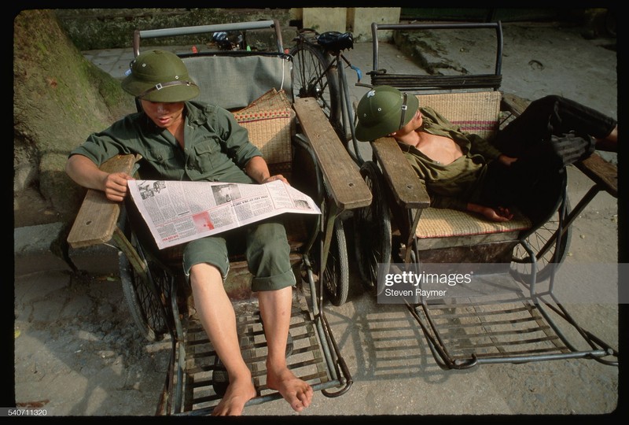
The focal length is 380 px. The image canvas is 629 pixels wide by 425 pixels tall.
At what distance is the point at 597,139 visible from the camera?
2172 mm

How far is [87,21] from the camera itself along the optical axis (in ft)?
18.6

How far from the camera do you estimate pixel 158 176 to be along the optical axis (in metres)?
2.18

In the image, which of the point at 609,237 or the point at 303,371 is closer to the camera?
the point at 303,371

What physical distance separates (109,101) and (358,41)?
445 centimetres

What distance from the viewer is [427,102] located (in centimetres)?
278

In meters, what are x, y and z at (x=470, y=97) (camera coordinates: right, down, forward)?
(1.14, -0.84, 2.79)

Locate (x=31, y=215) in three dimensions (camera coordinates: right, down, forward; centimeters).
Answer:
(-210, 2, 284)

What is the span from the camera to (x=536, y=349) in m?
2.05

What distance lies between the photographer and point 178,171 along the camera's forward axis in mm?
2121

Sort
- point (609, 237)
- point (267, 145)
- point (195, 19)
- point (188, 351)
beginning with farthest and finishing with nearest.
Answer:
point (195, 19) > point (609, 237) > point (267, 145) > point (188, 351)

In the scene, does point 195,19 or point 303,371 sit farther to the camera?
point 195,19

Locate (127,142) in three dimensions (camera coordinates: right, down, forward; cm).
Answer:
(-98, -37, 201)

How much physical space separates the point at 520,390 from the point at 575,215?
3.44 ft

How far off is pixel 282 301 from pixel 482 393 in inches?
50.6

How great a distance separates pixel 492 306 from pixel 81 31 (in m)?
6.56

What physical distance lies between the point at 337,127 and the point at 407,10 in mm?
4435

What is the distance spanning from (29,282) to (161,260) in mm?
1467

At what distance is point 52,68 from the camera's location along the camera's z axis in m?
2.67

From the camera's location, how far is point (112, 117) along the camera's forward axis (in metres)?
3.31

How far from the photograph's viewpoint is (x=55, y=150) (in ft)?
8.61

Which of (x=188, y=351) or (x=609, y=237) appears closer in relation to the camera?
(x=188, y=351)

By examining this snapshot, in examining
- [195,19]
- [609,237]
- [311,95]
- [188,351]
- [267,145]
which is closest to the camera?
[188,351]
